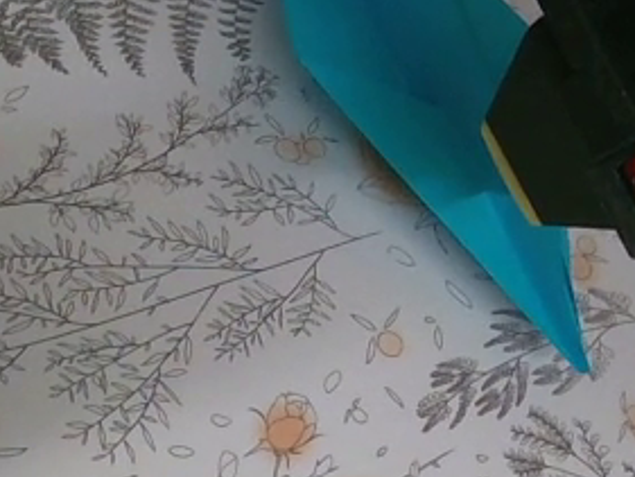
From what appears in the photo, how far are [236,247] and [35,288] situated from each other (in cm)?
6.6

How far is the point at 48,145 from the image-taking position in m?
0.287

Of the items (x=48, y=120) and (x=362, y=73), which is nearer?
(x=48, y=120)

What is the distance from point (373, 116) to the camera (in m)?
0.314

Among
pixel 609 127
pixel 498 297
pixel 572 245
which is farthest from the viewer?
pixel 572 245

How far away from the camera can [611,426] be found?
31.0 cm

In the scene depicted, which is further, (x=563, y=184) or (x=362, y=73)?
(x=362, y=73)

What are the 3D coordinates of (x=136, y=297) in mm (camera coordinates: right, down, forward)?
(-56, 19, 273)

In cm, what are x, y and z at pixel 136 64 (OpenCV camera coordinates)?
(-6.2, -5.9, 31.1)

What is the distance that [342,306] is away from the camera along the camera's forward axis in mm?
296

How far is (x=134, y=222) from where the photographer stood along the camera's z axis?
284 mm

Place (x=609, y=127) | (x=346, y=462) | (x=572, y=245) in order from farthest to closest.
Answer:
(x=572, y=245)
(x=346, y=462)
(x=609, y=127)

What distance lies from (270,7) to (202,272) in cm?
11.5

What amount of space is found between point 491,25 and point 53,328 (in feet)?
0.640

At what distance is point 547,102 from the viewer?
238 mm

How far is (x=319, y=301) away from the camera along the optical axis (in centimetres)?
29.4

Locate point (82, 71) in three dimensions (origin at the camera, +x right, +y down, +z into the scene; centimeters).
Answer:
(-7.9, -5.5, 30.3)

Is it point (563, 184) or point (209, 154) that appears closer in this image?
point (563, 184)

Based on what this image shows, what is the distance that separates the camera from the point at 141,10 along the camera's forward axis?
1.058 ft

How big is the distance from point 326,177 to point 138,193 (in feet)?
0.221

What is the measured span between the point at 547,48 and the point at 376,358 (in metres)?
0.113

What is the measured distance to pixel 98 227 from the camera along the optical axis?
0.280 metres

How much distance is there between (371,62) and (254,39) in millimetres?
44
